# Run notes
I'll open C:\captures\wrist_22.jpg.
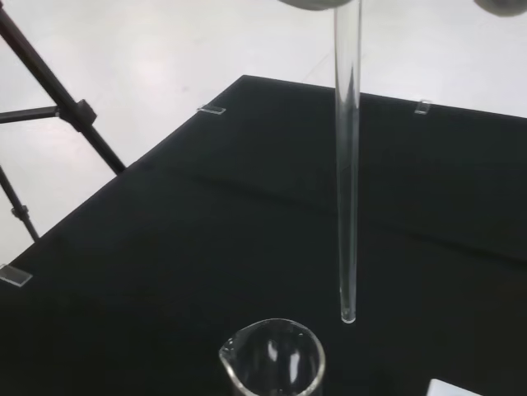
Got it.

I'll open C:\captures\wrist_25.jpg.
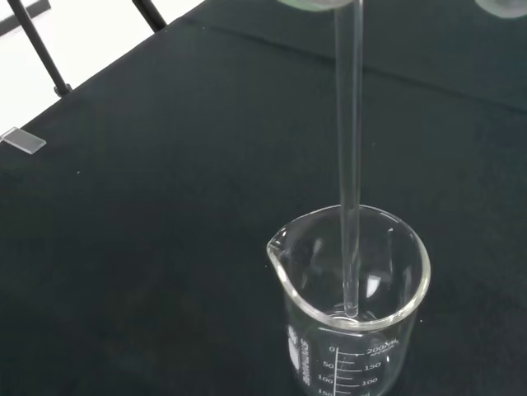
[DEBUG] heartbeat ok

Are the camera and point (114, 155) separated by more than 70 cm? nope
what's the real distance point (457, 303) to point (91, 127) Straight line: 34.3 cm.
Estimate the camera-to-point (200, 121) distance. That's 45.9 cm.
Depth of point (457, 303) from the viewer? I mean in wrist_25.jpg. I'd say 31.4 cm.
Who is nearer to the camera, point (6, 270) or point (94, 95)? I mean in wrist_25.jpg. It's point (6, 270).
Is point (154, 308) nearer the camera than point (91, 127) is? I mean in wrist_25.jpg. yep
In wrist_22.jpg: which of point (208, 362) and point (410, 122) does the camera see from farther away Point (410, 122) sits farther back.
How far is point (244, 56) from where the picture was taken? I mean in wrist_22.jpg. It's roughly 292.6 cm from the lens.
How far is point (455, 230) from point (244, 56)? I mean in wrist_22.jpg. It comes to 251.6 cm.
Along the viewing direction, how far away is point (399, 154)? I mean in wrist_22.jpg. I'd say 72.4 cm.
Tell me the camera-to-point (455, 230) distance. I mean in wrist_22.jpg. Somewhere near 58.9 cm.
